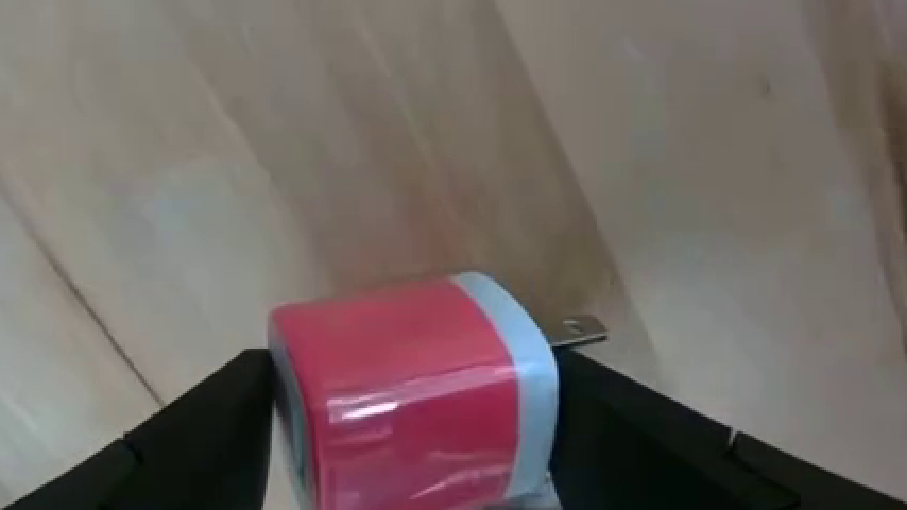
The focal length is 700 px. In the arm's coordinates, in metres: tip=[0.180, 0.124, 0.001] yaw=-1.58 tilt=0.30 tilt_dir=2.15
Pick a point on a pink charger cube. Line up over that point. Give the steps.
Pink charger cube: pixel (411, 402)
Spot straight below the gripper: (422, 385)
Offset right in the image ~ 0.002 m
Offset up in the image ~ 0.014 m, ignoring height (the point only appears below the landing spot because of the viewpoint)
Image right, in the arm's axes = (cos(yaw), sin(yaw)) = (cos(-1.58), sin(-1.58)) = (-0.009, -1.000)
Image up, in the arm's axes = (-sin(yaw), cos(yaw)) = (1.000, -0.009)
Move = offset right * image right + offset up * image up = 0.002 * (-0.009, -1.000) + 0.014 * (1.000, -0.009) = (0.014, -0.002) m
Target = tip + move = (0.180, 0.124) + (0.014, -0.002) = (0.194, 0.122) m
Length of the move = sqrt(0.014**2 + (-0.002)**2) = 0.014 m
Lined up before the move (within 0.02 m)? 0.014 < 0.02, so yes
